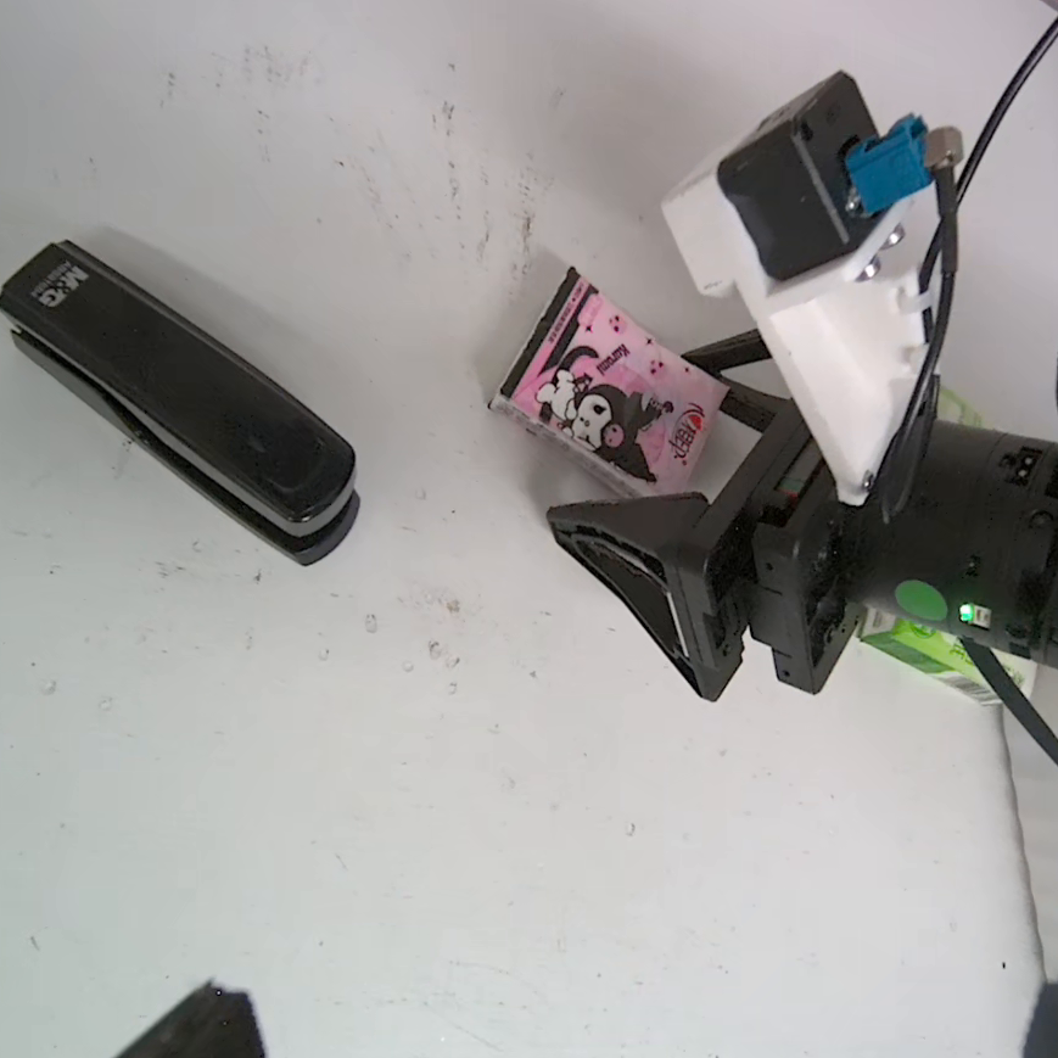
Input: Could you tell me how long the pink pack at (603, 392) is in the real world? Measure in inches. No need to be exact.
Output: 3 inches.
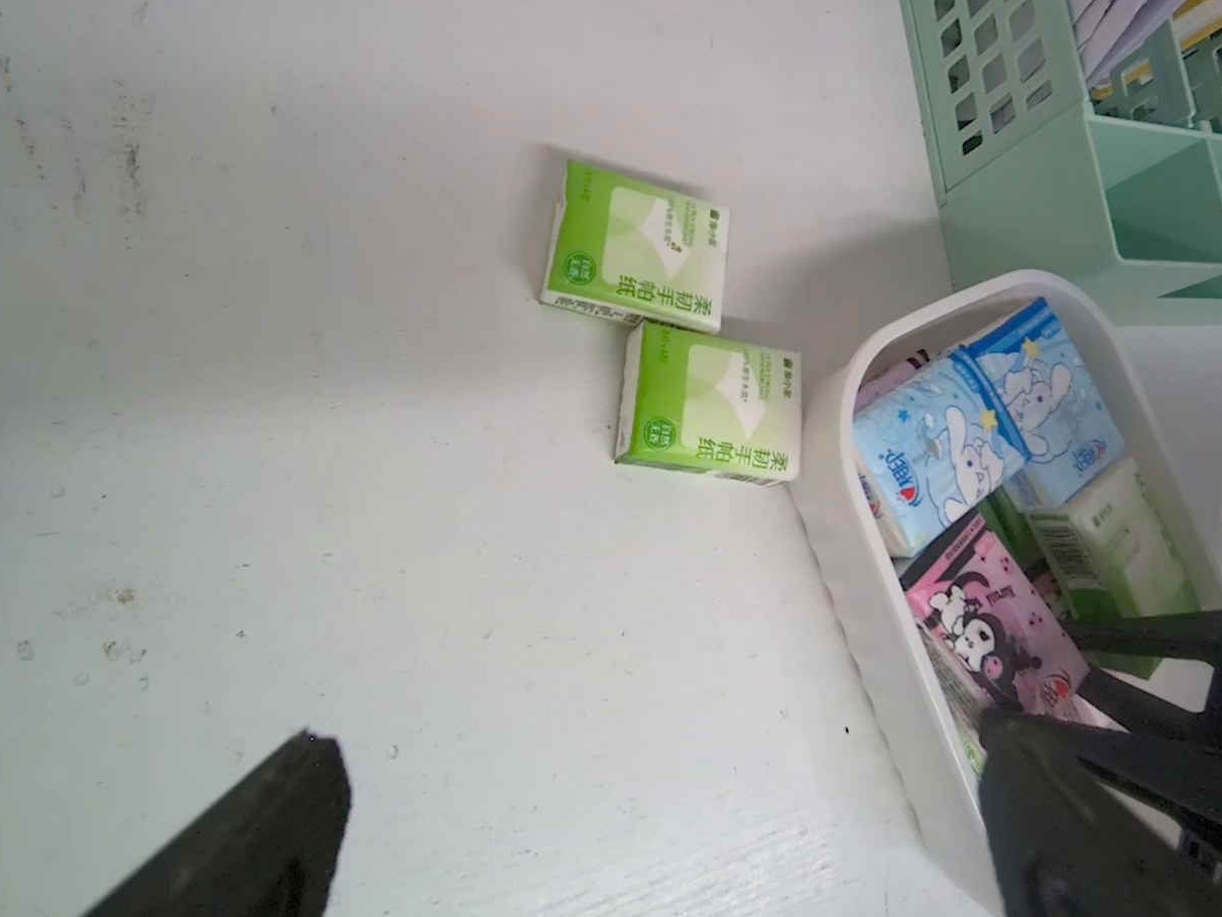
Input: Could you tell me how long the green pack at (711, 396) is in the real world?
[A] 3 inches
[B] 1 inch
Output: A
